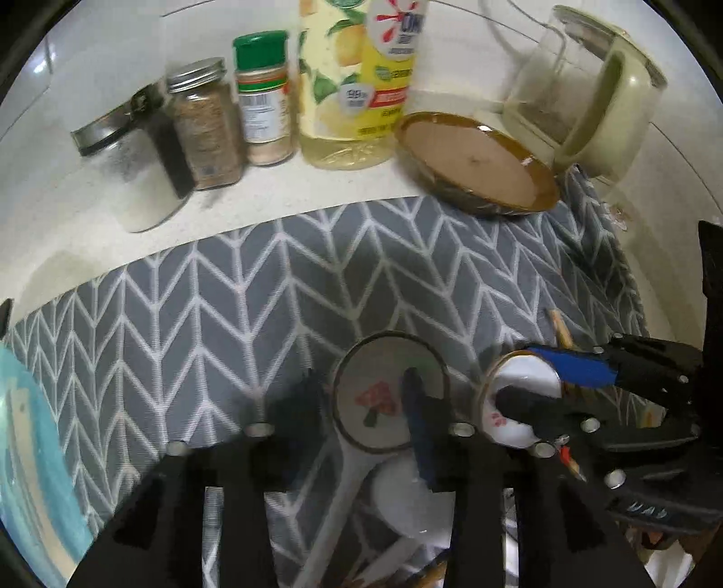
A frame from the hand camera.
Prompt: Can you tell how far the surface at x=129, y=268 is from the camera (inches)? Just the number.
Response: 5.3

Prompt: Please tell me the depth of the surface at x=569, y=320 as seen from the camera. Report lengths in inches. Just the number.
Response: 6.2

Prompt: Given the surface at x=265, y=248 and the surface at x=170, y=410, return the one farther from the camera.
Response: surface at x=265, y=248

Prompt: Which is farther from the spot the photo was taken from, the surface at x=273, y=434 or the surface at x=453, y=119?
Response: surface at x=453, y=119

Prompt: Say how far the surface at x=170, y=410 is from the surface at x=273, y=434. Report lengths in inches. Just the number.
Response: 3.0

